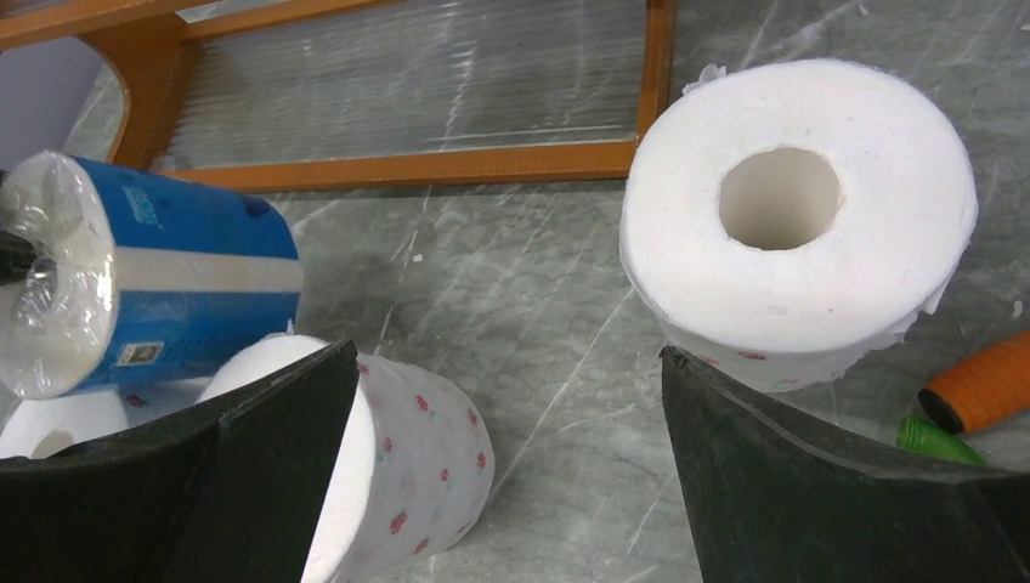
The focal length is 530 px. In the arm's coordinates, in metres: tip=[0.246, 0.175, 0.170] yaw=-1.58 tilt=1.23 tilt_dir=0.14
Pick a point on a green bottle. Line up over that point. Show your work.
Green bottle: pixel (924, 437)
Going straight down, the gripper lands at: (625, 411)
Offset right in the picture: about 0.132 m
Offset up in the picture: about -0.018 m
Picture right, in the arm's axes = (cos(yaw), sin(yaw)) = (cos(-1.58), sin(-1.58)) = (-0.009, -1.000)
Picture up, in the arm's axes = (-sin(yaw), cos(yaw)) = (1.000, -0.009)
Move = offset right * picture right + offset up * picture up = 0.132 * (-0.009, -1.000) + (-0.018) * (1.000, -0.009) = (-0.019, -0.132) m
Goal = tip + move = (0.246, 0.175) + (-0.019, -0.132) = (0.227, 0.043) m
Distance to move = sqrt((-0.019)^2 + (-0.132)^2) = 0.133 m
Lined up before moving (within 0.02 m)? 0.133 >= 0.02, so no
